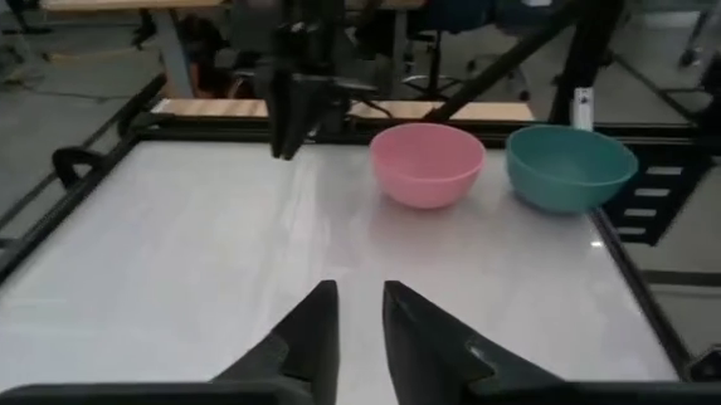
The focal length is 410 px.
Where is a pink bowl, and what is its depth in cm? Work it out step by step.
Pixel: (428, 156)
Opposite edges: (374, 166), (481, 166)
Apparent size = 481 - 374 = 107 px
Actual size ≈ 14.8 cm
Depth = focal length × actual size / apparent size = 410 × 14.8 / 107 = 56.7 cm
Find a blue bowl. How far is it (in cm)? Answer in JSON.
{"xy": [571, 165], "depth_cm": 57.0}
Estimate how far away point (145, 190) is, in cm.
63.8
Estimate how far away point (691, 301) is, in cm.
144.4
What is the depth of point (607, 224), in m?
0.51
